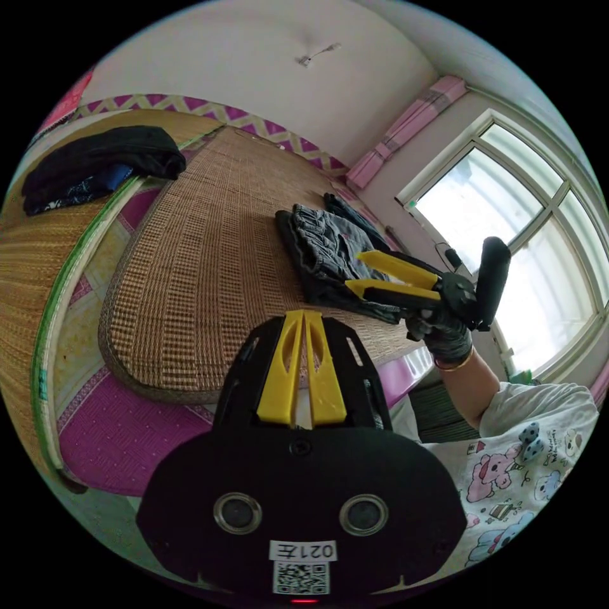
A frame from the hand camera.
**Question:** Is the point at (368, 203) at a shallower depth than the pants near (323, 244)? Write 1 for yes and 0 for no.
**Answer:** 0

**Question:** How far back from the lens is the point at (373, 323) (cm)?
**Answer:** 41.4

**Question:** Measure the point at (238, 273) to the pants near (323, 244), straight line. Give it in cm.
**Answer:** 18.6

